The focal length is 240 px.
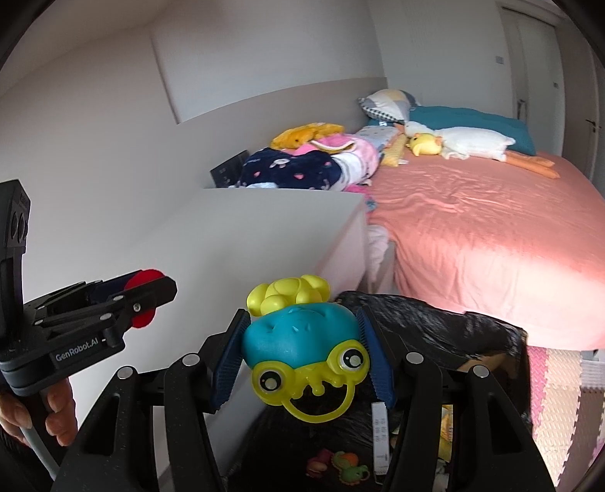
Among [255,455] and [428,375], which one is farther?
[255,455]

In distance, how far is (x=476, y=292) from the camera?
0.66 meters

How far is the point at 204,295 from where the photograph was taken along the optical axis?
29.9cm

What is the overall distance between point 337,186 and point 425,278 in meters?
0.45

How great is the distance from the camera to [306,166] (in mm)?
610

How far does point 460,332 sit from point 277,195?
41.6 centimetres

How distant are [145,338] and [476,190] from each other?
121.0 centimetres

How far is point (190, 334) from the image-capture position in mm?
249

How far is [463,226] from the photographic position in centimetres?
68.7

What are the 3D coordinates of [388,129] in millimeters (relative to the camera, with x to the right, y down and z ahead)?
(582, -804, 1407)

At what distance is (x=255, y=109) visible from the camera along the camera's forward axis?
76.0 centimetres

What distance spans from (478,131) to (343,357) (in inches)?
63.75

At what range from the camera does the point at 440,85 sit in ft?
6.00

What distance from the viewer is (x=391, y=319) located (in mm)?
329

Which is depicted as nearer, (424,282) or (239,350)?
(239,350)

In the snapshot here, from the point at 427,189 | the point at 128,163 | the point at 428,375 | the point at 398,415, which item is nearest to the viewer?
the point at 428,375

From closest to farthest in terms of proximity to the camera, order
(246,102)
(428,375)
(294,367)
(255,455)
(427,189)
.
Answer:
(428,375)
(294,367)
(255,455)
(246,102)
(427,189)

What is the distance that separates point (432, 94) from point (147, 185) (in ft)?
9.18

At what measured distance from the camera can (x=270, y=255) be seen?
0.33m

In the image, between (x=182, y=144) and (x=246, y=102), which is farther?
(x=246, y=102)

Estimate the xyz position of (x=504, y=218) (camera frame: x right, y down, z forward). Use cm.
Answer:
(76.8, -11.4, 65.6)

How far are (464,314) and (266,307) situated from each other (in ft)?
0.96

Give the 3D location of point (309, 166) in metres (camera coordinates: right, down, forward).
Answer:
(0.018, -0.213, 0.611)
